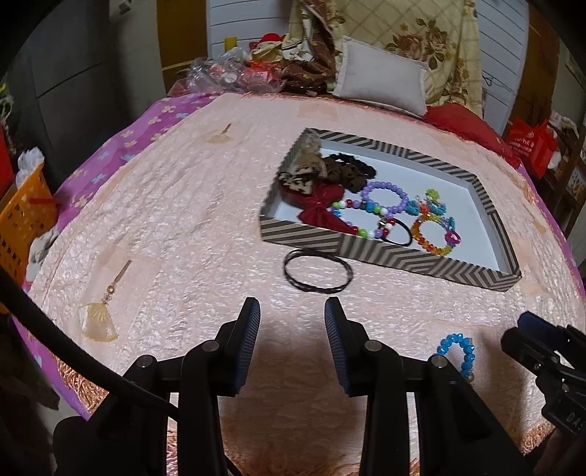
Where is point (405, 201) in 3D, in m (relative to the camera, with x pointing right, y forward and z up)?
(0.152, 0.273, 0.060)

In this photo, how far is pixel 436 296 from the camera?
7.76 inches

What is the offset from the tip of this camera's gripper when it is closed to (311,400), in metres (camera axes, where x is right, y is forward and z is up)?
(0.014, 0.011, -0.082)

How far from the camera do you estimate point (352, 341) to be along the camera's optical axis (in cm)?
8.1

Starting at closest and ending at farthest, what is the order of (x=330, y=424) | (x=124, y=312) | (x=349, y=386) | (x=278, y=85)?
(x=349, y=386), (x=330, y=424), (x=124, y=312), (x=278, y=85)

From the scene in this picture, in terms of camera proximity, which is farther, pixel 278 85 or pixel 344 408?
pixel 278 85

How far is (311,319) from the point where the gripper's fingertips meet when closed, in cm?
6.3

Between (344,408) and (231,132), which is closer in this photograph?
(344,408)

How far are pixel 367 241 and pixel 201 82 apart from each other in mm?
838

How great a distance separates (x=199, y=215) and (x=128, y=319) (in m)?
0.148

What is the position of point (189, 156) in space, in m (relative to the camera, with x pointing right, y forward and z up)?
(-0.186, 0.350, 0.160)

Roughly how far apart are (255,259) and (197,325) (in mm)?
86

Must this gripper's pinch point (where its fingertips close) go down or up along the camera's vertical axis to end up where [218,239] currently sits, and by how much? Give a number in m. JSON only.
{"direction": "up", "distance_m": 0.041}

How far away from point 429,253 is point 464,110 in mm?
875

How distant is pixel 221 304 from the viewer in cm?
18.9

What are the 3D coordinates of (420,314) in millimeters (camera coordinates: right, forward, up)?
(123, 186, -66)

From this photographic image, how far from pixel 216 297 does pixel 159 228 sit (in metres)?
0.127

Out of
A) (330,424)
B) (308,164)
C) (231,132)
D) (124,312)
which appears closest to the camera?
(330,424)

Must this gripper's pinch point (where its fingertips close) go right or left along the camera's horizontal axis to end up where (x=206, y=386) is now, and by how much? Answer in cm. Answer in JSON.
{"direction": "left", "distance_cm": 2.7}

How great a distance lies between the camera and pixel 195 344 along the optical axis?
164mm

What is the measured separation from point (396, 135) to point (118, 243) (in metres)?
0.575

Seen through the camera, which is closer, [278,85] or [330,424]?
[330,424]

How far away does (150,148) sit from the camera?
369mm

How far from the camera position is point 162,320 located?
0.174 m

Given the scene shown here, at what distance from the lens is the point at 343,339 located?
83mm

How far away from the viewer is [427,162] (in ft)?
1.052

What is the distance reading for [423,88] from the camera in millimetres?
703
